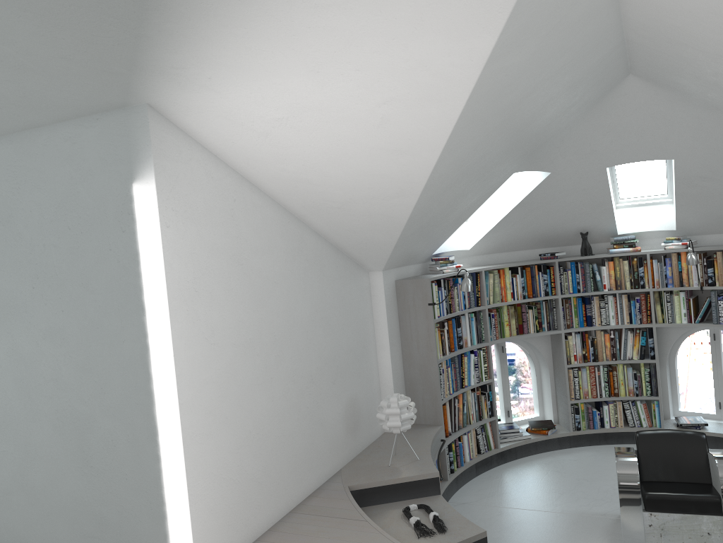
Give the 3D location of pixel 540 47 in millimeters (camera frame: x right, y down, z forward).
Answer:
(871, -999, 3044)

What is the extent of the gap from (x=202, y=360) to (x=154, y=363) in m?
0.27

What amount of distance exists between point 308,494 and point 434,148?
2616 mm

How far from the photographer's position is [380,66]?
2.86 metres

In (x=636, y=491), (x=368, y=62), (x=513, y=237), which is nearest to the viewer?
(x=368, y=62)

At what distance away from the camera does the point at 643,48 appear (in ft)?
12.9

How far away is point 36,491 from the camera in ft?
12.7

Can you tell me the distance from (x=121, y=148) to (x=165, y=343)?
3.57ft

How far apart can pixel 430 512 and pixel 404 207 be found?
2.11m

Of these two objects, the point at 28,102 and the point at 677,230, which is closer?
the point at 28,102

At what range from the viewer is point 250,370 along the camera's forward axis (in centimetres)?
395

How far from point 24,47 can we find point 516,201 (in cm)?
448

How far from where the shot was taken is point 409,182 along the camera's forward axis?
3944 mm

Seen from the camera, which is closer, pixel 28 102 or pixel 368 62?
pixel 368 62

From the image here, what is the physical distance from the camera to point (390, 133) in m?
3.41

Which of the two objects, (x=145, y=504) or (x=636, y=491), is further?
(x=636, y=491)

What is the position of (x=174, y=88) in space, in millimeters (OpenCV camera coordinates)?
(-946, -830, 3159)

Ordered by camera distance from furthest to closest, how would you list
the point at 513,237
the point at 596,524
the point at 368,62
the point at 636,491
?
the point at 513,237, the point at 596,524, the point at 636,491, the point at 368,62

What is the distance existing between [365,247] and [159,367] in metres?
2.15

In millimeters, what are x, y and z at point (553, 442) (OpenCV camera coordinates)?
(2076, 2050, 6752)

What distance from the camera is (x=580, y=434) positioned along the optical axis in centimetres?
679

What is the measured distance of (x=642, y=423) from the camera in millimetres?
6710

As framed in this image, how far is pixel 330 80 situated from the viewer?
118 inches
